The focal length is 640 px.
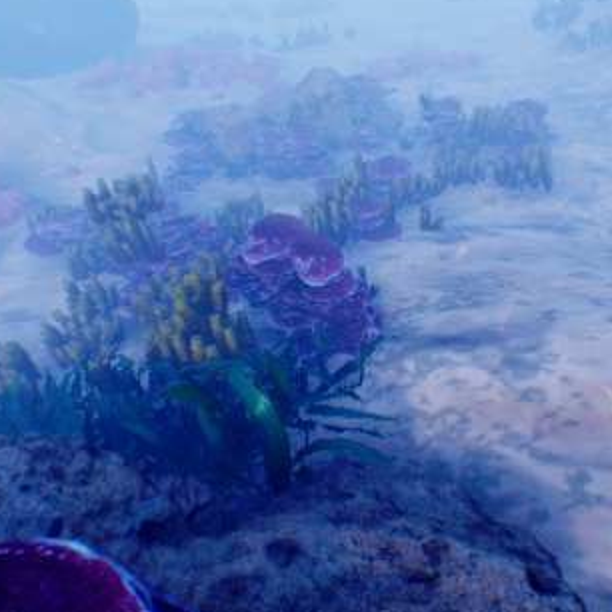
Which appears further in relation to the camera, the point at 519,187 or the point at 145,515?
the point at 519,187

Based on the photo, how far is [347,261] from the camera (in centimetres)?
1017

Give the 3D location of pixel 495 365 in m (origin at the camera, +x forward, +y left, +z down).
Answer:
(6.16, -1.88, 0.58)

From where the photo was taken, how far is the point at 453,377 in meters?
6.14

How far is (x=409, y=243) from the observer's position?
34.6ft

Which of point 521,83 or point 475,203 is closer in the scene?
point 475,203

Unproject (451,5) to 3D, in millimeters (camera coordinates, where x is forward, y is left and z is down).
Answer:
(34875, -8164, -16698)

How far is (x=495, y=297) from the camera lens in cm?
758

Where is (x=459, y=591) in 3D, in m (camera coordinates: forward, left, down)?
(3.04, -0.75, 1.38)

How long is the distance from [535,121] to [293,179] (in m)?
6.04

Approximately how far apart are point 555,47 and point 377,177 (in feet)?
45.0

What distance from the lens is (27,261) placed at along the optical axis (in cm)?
1365

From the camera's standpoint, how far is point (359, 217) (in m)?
11.1

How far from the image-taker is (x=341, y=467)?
16.2ft

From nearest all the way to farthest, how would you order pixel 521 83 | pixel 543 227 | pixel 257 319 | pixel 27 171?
pixel 257 319 < pixel 543 227 < pixel 27 171 < pixel 521 83

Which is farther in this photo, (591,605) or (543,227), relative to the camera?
(543,227)

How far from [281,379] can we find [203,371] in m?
1.74

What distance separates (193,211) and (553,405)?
1072 centimetres

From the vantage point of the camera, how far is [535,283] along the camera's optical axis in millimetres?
7828

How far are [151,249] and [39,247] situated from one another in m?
4.48

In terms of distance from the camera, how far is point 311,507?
162 inches

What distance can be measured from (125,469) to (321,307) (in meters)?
3.80

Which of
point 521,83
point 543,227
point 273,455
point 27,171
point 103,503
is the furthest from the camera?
point 521,83
